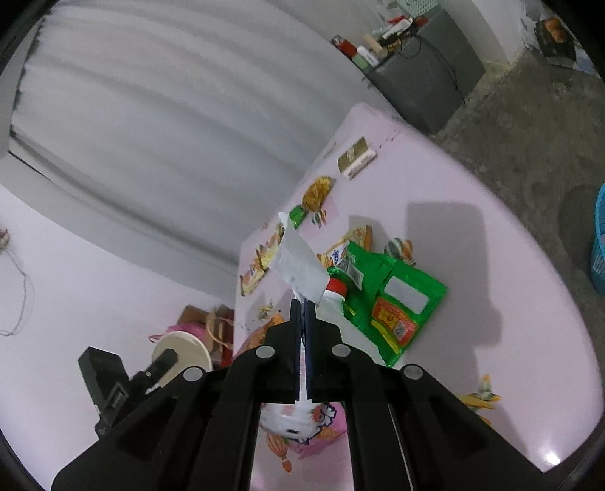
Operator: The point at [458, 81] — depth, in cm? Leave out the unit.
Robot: 64.7
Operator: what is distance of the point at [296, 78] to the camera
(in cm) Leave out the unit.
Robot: 76.5
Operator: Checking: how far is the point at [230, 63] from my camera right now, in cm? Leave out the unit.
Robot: 68.3
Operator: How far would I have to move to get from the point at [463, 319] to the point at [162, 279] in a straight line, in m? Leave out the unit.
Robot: 1.327
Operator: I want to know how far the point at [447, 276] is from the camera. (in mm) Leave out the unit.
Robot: 203
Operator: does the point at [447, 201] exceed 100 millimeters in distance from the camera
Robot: Yes.
